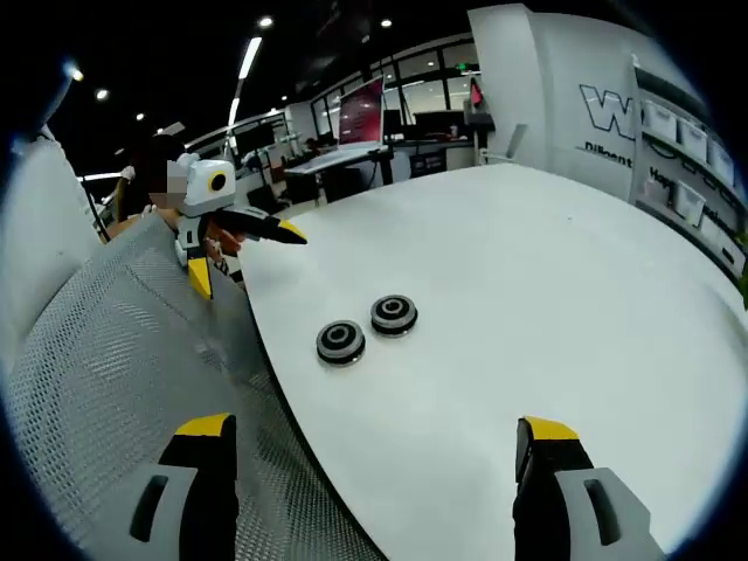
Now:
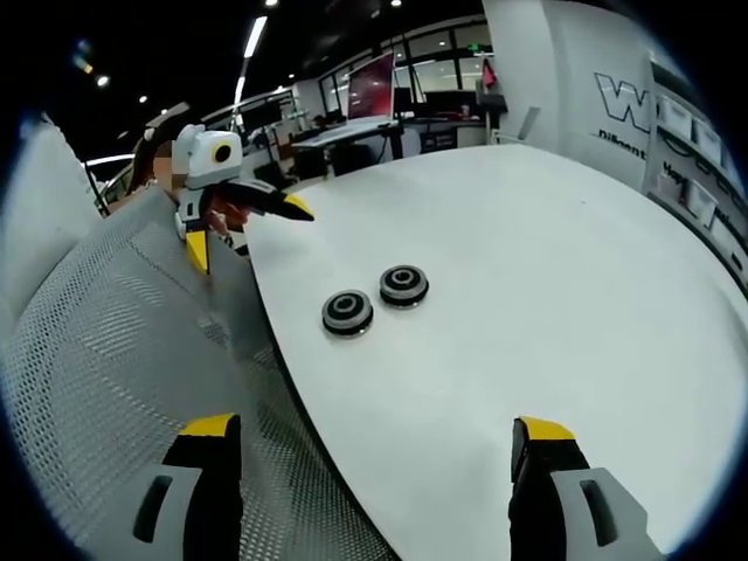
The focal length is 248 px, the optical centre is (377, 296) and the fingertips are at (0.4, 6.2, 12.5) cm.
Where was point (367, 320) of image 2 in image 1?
[360, 349]
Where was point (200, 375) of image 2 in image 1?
[198, 400]
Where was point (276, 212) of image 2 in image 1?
[270, 237]
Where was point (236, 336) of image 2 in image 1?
[233, 362]
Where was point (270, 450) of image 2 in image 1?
[269, 472]
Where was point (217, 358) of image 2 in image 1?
[216, 383]
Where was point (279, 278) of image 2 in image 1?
[274, 305]
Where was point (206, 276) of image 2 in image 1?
[209, 302]
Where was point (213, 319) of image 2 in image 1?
[209, 345]
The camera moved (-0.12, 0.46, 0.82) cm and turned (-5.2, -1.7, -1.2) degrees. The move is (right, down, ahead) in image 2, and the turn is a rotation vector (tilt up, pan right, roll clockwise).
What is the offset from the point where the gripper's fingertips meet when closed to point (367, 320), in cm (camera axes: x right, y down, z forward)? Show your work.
In image 1: (360, 349)
Lens distortion: small
Corrected for the turn = (360, 349) rotated by (5.2, 1.7, 1.2) degrees = (367, 326)
Shift in y = 326 − 320 = 6 px, too small to triangulate
Depth ≈ 20.0 cm
Right of the camera = (x − centre x) × depth ÷ focal length = (367 − 377) × 20.0 ÷ 248 = -0.8 cm
Down from the camera = (y − centre y) × depth ÷ focal length = (320 − 296) × 20.0 ÷ 248 = 1.9 cm
From the fingertips = (right, down, depth) − fingertips = (-0.8, 1.9, 20.0) − (0.4, 6.2, 12.5) = (-1.2, -4.3, 7.5) cm
If I closed now, would that point be between the fingertips? no
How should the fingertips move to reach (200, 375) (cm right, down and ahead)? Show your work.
In image 1: (198, 400)
Lens distortion: too large to triangulate
Depth ≈ 14.3 cm
Right of the camera ≈ -13.1 cm
Down from the camera ≈ 5.9 cm
From the fingertips = (right, down, depth) − fingertips = (-13.1, 5.9, 14.3) − (0.4, 6.2, 12.5) = (-13.5, -0.3, 1.8) cm
If I closed now, would that point be between the fingertips? no
